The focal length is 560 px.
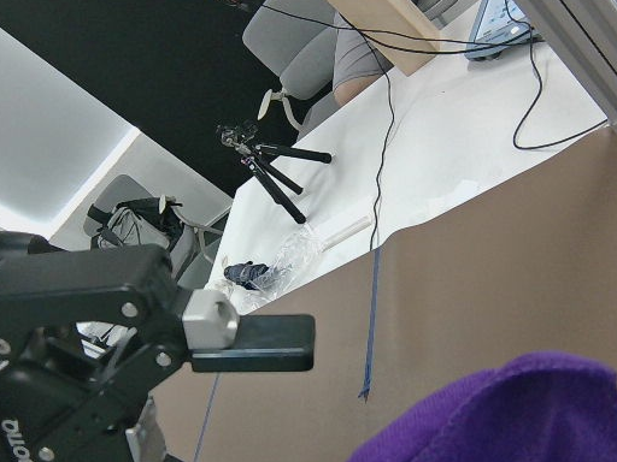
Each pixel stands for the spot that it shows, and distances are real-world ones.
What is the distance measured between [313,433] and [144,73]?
241.2cm

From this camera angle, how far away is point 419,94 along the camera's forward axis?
1.238 metres

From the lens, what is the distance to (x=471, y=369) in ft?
2.002

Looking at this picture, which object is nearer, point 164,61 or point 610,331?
point 610,331

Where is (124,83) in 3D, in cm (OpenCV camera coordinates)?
(-91.9, -73.7, 280.2)

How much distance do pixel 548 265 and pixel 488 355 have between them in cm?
11.8

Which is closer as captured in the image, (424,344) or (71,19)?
(424,344)

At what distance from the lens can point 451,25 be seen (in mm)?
1290

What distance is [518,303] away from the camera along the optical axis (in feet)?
2.001

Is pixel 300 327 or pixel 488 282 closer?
pixel 300 327

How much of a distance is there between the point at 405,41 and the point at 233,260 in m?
0.721

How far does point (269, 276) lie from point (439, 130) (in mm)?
468

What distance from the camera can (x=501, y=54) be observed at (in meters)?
1.076

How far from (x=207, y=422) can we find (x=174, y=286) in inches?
34.58

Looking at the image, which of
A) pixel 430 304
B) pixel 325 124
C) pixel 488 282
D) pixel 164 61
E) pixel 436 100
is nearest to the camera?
pixel 488 282

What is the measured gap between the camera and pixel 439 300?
706 mm

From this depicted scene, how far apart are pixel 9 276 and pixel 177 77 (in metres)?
2.749

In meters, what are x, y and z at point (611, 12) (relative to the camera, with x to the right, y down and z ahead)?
(0.276, -0.199, 0.516)

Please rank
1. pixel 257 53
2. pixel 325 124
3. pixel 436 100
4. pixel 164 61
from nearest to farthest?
pixel 436 100
pixel 325 124
pixel 257 53
pixel 164 61

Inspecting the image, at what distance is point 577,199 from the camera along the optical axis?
0.624 m

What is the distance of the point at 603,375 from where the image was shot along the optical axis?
167mm

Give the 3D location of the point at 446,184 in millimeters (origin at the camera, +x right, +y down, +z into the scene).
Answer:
(245, -82, 997)

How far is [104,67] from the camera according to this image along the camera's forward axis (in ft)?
9.014
